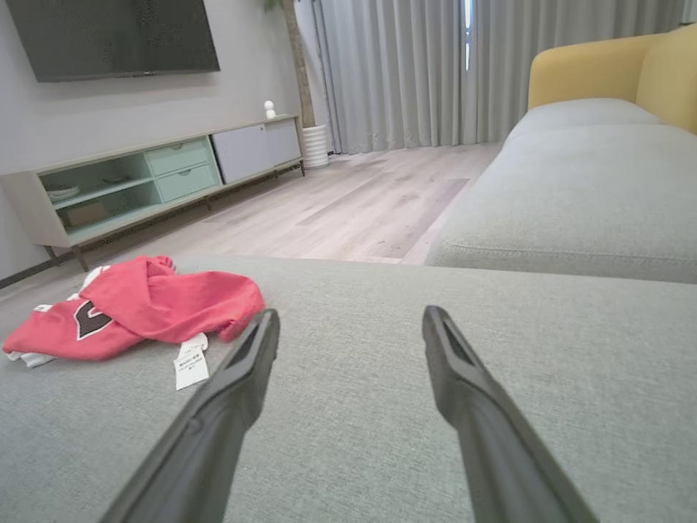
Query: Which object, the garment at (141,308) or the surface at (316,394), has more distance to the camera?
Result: the garment at (141,308)
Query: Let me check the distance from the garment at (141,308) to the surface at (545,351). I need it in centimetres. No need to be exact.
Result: 35 centimetres
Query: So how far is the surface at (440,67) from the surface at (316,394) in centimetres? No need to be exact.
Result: 367 centimetres
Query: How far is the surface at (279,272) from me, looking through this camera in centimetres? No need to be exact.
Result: 47 centimetres
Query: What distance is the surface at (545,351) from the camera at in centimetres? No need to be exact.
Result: 25 centimetres
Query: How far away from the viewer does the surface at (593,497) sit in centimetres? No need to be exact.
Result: 15 centimetres
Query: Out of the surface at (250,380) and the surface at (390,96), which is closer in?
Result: the surface at (250,380)
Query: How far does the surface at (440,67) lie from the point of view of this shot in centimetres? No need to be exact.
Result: 332 centimetres
